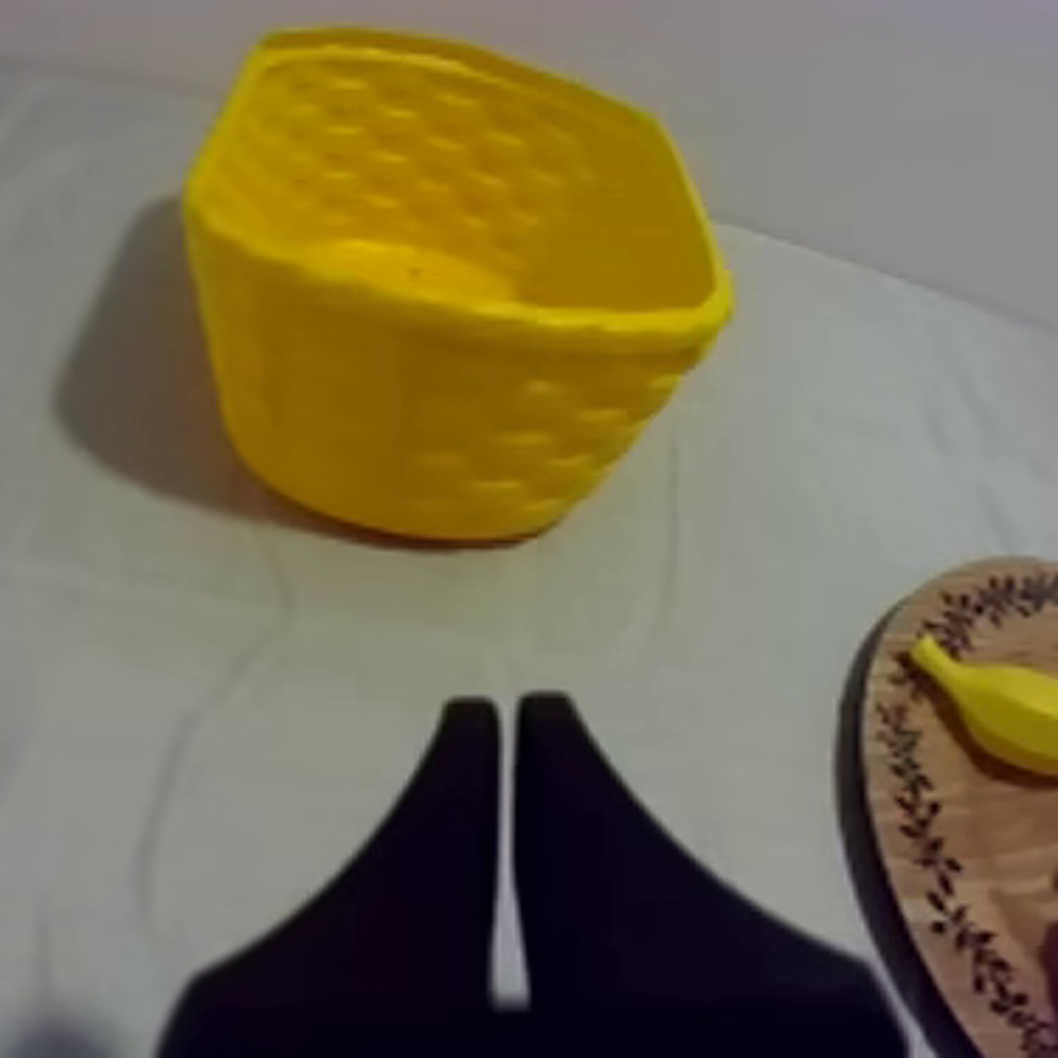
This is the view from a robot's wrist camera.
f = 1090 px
[request] To pick up the yellow basket, how wide is it across (mm)?
[reply] Around 175 mm.
